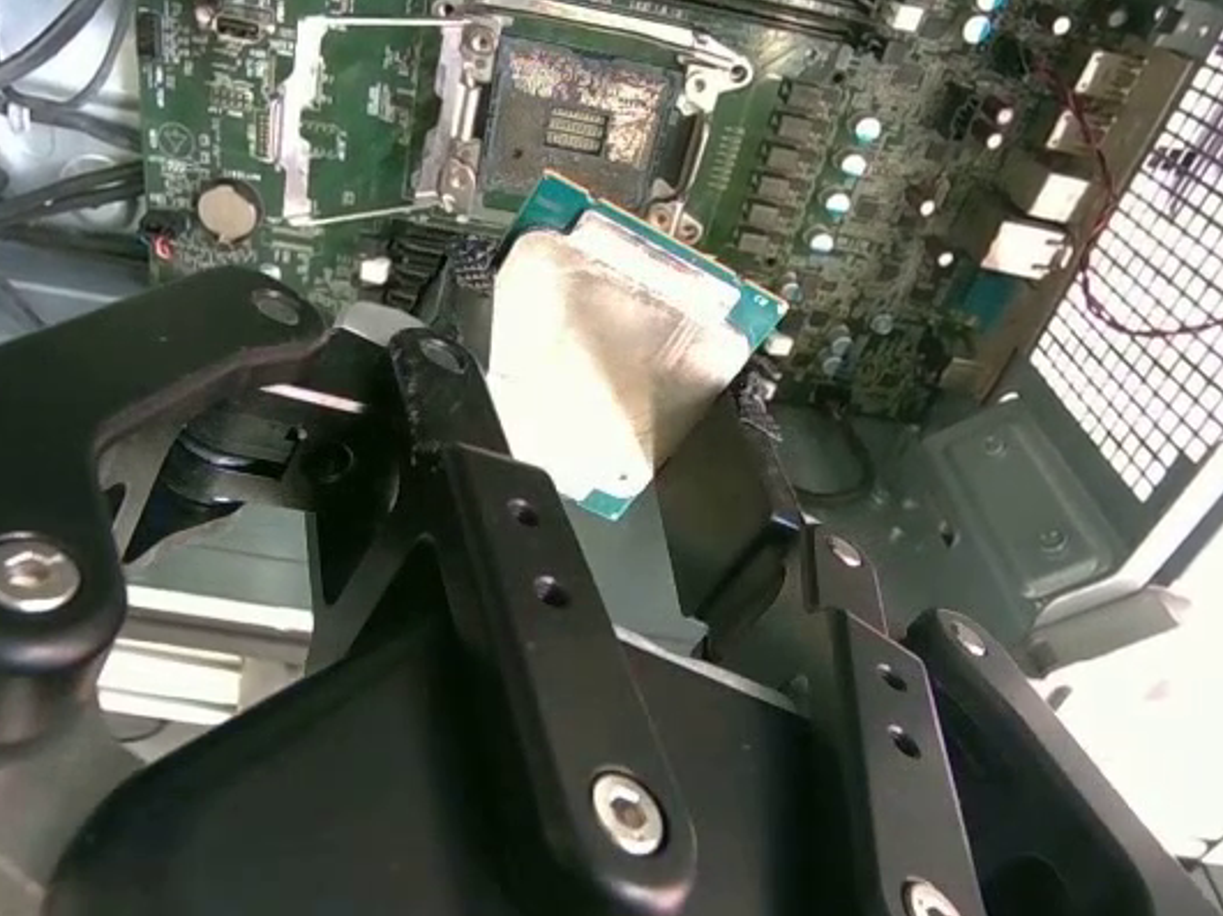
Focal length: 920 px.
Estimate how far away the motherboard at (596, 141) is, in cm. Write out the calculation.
True span ≈ 30.5 cm
Edges: (146, 141), (1083, 141)
Apparent span = 1083 - 146 = 937 px
Distance = focal length · true span / apparent span = 920 · 30.5 / 937 = 29.9 cm
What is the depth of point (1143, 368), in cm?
25.5
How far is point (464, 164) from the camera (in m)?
0.30
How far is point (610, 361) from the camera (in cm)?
14.5
